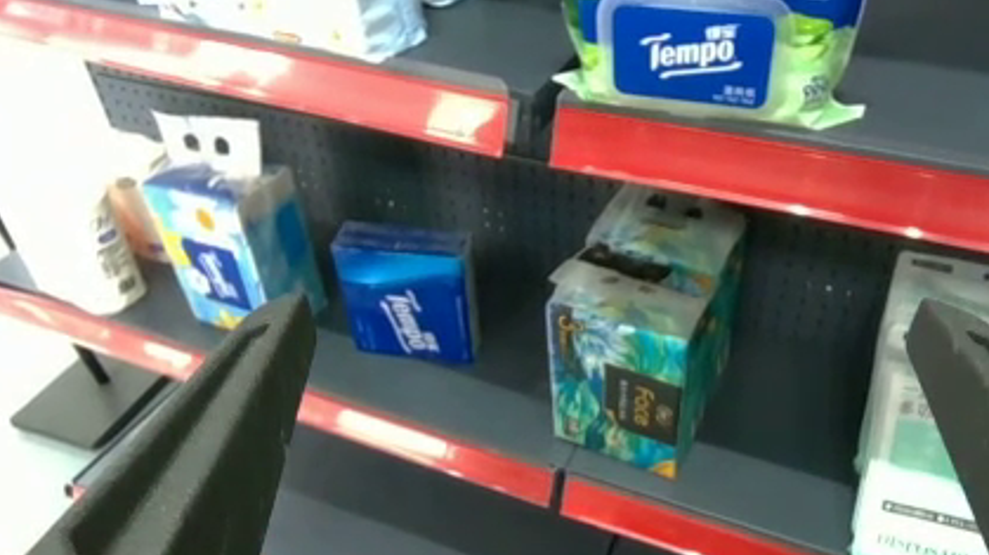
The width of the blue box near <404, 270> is 0.15 m.
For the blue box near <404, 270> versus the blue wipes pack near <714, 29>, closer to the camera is the blue wipes pack.
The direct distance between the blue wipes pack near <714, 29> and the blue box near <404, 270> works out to 0.45 m.
